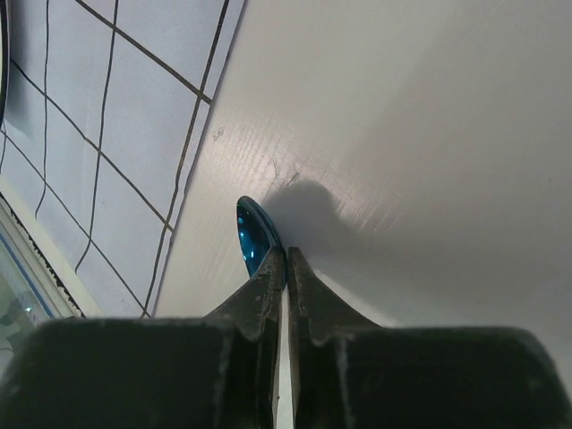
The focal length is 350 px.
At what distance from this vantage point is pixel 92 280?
299 millimetres

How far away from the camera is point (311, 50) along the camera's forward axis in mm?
130

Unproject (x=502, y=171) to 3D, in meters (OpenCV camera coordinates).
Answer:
(0.064, -0.013, 0.102)

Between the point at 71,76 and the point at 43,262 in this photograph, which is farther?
the point at 43,262

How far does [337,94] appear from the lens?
128mm

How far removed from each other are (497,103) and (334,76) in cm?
5.4

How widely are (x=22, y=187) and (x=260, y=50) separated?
0.331 meters

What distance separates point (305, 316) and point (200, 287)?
14.0cm

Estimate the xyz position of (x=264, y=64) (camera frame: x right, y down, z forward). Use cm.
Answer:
(-0.9, -6.2, 14.4)

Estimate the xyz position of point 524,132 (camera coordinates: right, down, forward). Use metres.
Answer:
(0.067, -0.023, 0.097)

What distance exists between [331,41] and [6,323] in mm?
644

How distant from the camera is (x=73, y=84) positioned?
24.3cm

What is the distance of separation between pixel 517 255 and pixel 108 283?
0.921 ft

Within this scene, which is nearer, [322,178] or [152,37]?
[322,178]

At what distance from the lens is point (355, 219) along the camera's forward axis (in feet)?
0.442

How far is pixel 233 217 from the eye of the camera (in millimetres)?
176

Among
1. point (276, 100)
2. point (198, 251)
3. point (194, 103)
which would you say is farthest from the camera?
point (198, 251)

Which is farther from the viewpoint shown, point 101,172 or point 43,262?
point 43,262

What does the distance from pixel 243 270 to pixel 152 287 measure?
94 millimetres

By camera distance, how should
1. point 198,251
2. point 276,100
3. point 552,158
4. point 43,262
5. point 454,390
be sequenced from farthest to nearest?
point 43,262, point 198,251, point 276,100, point 552,158, point 454,390

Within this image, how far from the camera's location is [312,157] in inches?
5.51

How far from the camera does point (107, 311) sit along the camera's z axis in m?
0.295

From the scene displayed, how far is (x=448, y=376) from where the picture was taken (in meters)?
0.031
